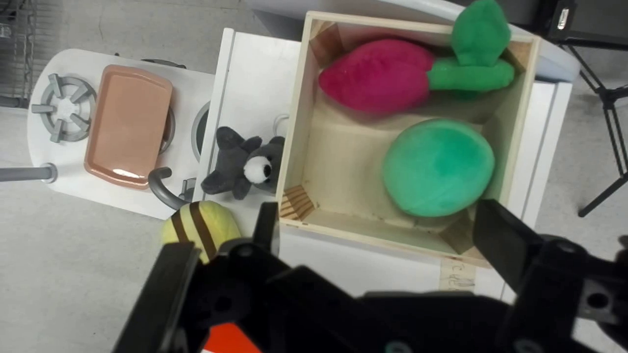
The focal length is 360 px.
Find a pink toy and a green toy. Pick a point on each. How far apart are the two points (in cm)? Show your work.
Pink toy: pixel (374, 80), depth ≈ 20.8 cm
Green toy: pixel (439, 160), depth ≈ 19.6 cm
Gap across the image ≈ 5.8 cm
Depth gap = 20.8 - 19.6 = 1.2 cm
Distance = sqrt(gap across the image^2 + depth gap^2) = sqrt(5.8^2 + 1.2^2) = 5.9 cm
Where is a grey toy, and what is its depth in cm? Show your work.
Location: (249, 161)
Opposite edges: (236, 199), (247, 140)
Span in the image = sqrt((247 - 236)^2 + (199 - 140)^2) = 60 px
Physical span ≈ 4.3 cm
Depth = focal length * physical span / span in the image = 360 * 4.3 / 60 = 25.8 cm
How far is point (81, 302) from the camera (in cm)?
124.8
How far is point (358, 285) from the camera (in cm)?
27.4
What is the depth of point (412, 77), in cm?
20.8
